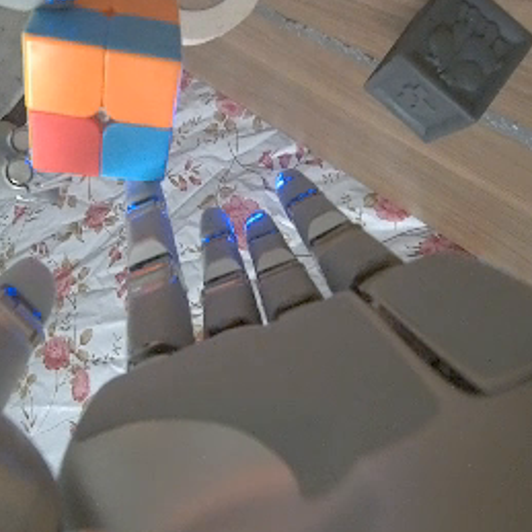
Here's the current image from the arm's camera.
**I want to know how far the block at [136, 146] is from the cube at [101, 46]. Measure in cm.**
3

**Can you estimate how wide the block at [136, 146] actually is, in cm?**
2

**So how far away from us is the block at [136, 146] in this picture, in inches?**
6

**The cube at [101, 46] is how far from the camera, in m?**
0.14

